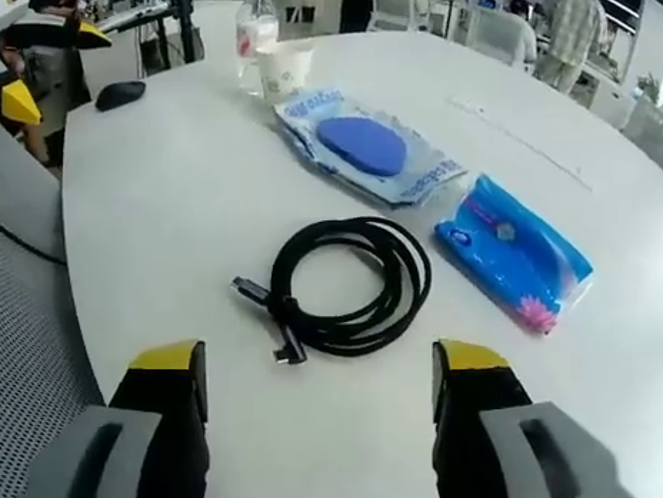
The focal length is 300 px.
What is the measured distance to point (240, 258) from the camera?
217 mm

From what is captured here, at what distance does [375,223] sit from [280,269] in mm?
88

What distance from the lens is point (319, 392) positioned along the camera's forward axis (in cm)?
16.1

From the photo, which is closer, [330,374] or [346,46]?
[330,374]

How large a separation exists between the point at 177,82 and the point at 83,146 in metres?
0.22

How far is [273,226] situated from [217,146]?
14.2cm

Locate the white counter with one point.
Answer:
(657, 351)

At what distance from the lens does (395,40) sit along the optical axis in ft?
2.38

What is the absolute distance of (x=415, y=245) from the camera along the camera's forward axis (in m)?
0.22

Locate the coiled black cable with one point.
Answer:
(342, 286)

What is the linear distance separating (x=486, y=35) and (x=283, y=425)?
2764 mm

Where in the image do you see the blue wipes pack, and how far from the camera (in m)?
[513, 252], 0.218 m

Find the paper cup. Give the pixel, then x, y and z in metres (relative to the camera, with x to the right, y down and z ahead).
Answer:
(289,69), at (-0.050, -0.215, 0.316)

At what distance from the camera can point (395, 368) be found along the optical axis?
0.17 meters

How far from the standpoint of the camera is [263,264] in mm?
215

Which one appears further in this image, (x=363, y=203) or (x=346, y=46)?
(x=346, y=46)

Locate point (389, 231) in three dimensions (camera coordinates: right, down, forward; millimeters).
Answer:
(47, -14, 244)

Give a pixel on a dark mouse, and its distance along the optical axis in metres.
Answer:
(120, 95), 0.369 metres

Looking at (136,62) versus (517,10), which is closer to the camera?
(136,62)

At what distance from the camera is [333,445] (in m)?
0.14

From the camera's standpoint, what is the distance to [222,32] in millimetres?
1515

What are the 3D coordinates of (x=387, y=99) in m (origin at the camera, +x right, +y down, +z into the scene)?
(0.089, -0.226, 0.416)
